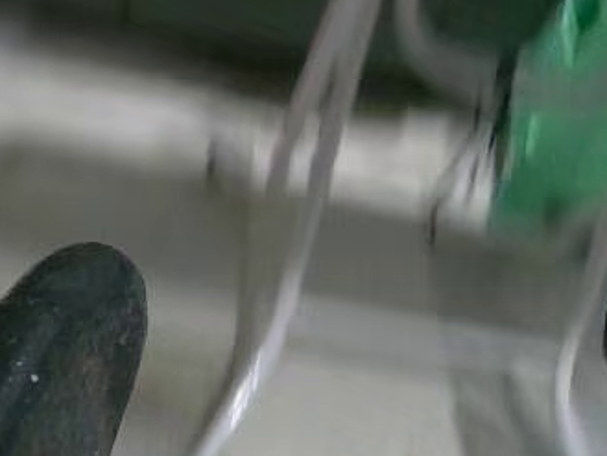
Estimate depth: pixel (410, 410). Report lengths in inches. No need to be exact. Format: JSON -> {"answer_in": 37}
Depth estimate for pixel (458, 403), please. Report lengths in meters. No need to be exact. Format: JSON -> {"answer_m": 0.97}
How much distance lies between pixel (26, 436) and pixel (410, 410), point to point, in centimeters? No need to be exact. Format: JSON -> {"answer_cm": 92}
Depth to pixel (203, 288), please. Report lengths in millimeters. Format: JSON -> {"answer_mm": 1007}
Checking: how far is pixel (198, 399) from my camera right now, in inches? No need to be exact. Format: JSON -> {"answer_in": 35}
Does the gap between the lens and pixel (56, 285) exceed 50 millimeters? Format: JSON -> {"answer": true}
